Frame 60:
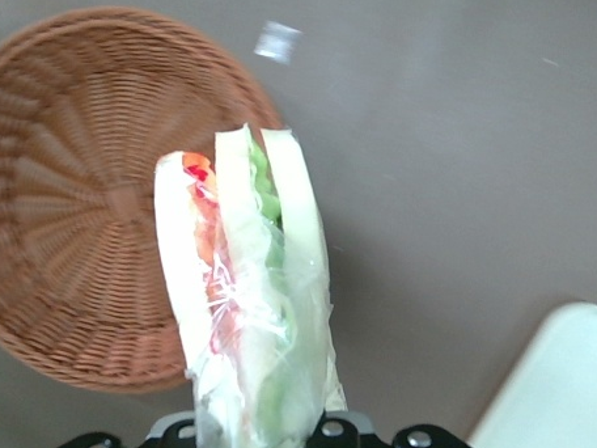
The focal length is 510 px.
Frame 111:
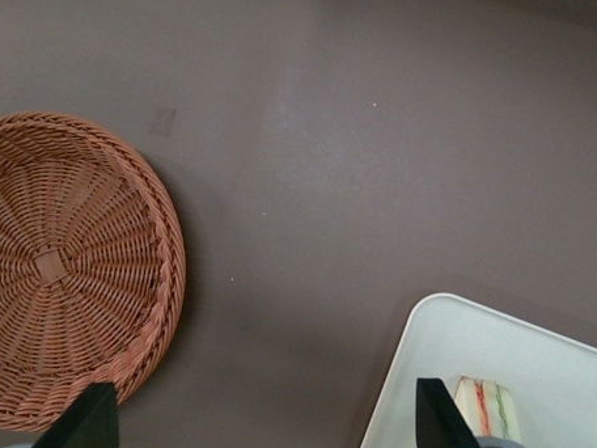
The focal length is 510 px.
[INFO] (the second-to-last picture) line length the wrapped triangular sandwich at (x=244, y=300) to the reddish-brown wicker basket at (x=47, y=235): 369 mm.
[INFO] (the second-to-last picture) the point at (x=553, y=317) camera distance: 408 mm.
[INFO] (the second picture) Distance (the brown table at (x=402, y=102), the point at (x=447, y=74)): 52 mm.
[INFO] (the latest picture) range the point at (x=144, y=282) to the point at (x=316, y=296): 170 mm.
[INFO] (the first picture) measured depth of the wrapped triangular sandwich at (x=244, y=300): 131 mm.
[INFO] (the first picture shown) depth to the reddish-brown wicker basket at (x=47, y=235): 440 mm.
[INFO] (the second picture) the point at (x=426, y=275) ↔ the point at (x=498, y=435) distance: 153 mm.
